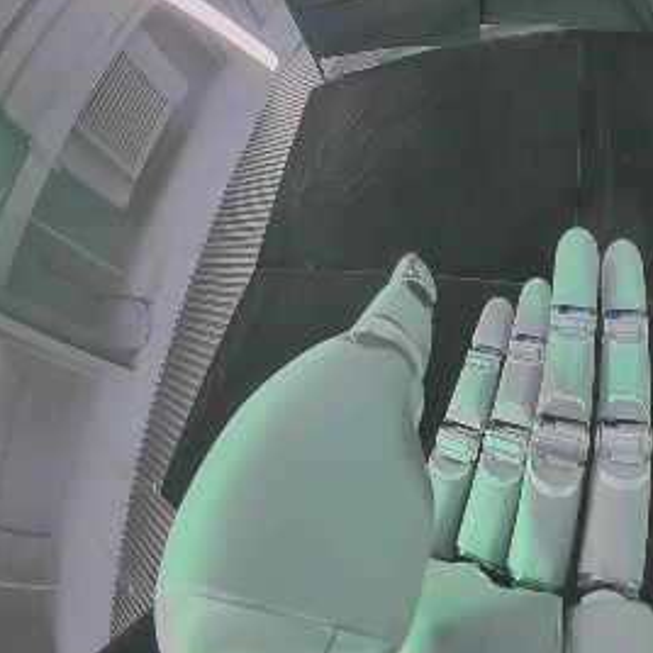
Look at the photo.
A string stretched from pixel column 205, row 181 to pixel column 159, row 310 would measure 2.2 feet.
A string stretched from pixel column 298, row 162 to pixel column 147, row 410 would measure 3.8 feet.
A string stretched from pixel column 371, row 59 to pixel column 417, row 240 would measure 2.9 feet.
